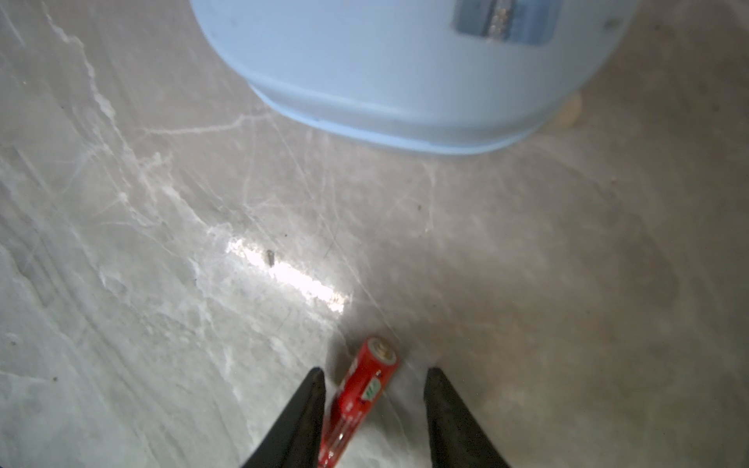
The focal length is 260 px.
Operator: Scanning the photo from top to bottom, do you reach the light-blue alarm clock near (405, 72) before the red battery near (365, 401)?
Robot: Yes
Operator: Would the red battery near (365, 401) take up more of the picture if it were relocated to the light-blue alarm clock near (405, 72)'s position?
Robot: Yes
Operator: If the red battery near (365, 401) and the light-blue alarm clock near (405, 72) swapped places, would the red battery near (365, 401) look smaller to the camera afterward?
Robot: No
